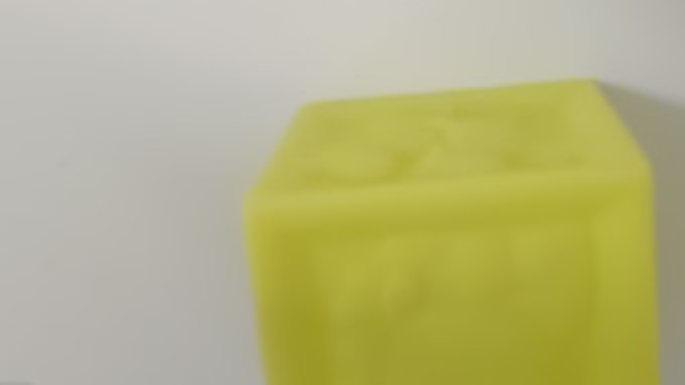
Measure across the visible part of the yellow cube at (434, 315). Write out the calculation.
Real size ≈ 5.3 cm
Opposite edges: (260, 325), (653, 303)
Apparent size = √((653 − 260)² + (325 − 303)²) = 394 px
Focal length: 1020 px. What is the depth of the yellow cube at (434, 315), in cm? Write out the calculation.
Depth = focal length × real size / apparent size = 1020 × 5.3 / 394 = 13.7 cm
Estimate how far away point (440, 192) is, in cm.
13.7
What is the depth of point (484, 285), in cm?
13.9
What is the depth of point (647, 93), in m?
0.18
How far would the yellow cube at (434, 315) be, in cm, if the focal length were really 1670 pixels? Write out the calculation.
Depth = focal length × real size / apparent size = 1670 × 5.3 / 394 = 22.5 cm
